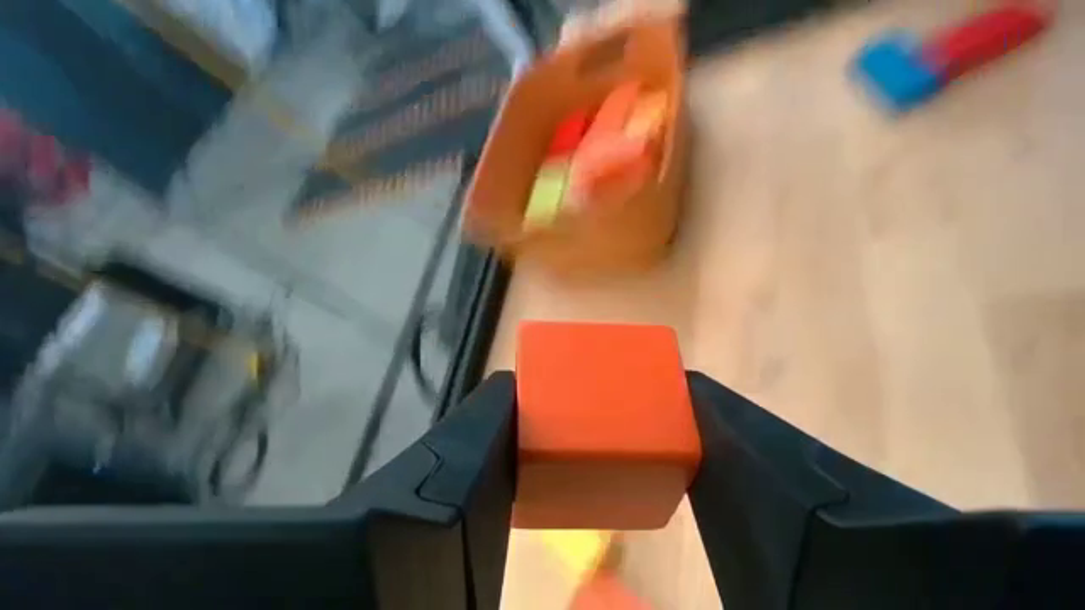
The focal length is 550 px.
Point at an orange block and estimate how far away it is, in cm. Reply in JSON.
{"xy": [607, 456], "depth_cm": 8.6}
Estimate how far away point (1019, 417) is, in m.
0.225
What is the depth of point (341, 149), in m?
3.194
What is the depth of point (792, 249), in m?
0.324
